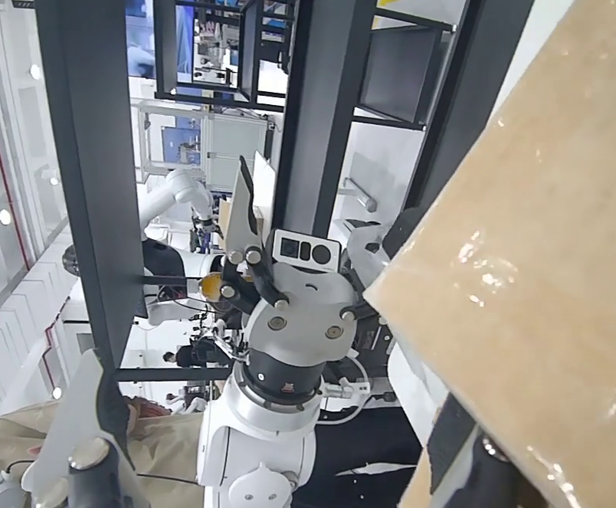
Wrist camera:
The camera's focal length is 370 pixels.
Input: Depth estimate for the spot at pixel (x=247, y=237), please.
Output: 206 mm
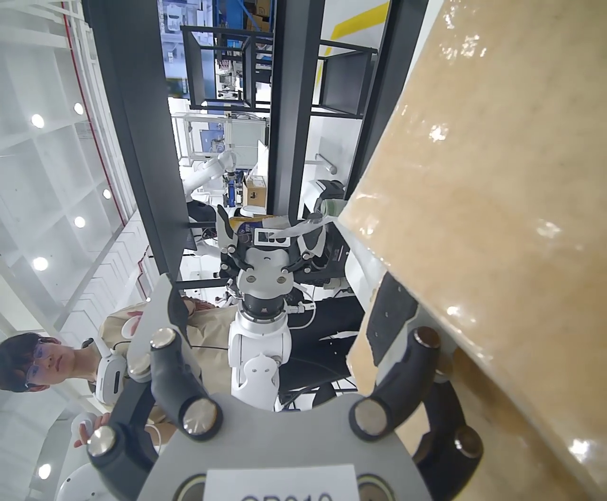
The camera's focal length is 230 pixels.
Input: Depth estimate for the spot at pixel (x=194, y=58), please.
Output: 1100 mm
